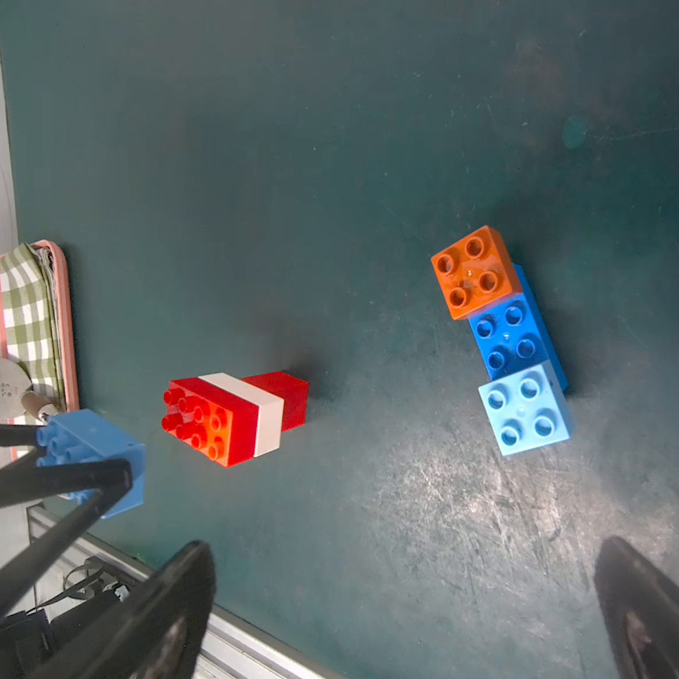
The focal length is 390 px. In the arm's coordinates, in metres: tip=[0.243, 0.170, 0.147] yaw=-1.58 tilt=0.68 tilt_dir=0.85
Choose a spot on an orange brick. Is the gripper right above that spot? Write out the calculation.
Orange brick: pixel (474, 270)
Going straight down, the gripper lands at: (505, 457)
Error right in the image ≈ -0.017 m
Error up in the image ≈ 0.081 m
Image right, in the arm's axes = (cos(yaw), sin(yaw)) = (cos(-1.58), sin(-1.58)) = (-0.009, -1.000)
Image up, in the arm's axes = (-sin(yaw), cos(yaw)) = (1.000, -0.009)
Move = error right × image right + error up × image up = -0.017 × (-0.009, -1.000) + 0.081 × (1.000, -0.009) = (0.081, 0.016) m
Target = tip + move = (0.243, 0.170) + (0.081, 0.016) = (0.324, 0.186) m
Length of the move = √(0.081² + 0.016²) = 0.083 m
Lined up (within 0.02 m)? 0.083 ≥ 0.02, so no
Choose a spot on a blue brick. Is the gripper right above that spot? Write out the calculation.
Blue brick: pixel (524, 404)
Going straight down, the gripper lands at: (505, 457)
Error right in the image ≈ 0.008 m
Error up in the image ≈ 0.024 m
Image right, in the arm's axes = (cos(yaw), sin(yaw)) = (cos(-1.58), sin(-1.58)) = (-0.009, -1.000)
Image up, in the arm's axes = (-sin(yaw), cos(yaw)) = (1.000, -0.009)
Move = error right × image right + error up × image up = 0.008 × (-0.009, -1.000) + 0.024 × (1.000, -0.009) = (0.024, -0.008) m
Target = tip + move = (0.243, 0.170) + (0.024, -0.008) = (0.267, 0.162) m
Length of the move = √(0.024² + (-0.008)²) = 0.025 m
Lined up (within 0.02 m)? 0.025 ≥ 0.02, so no
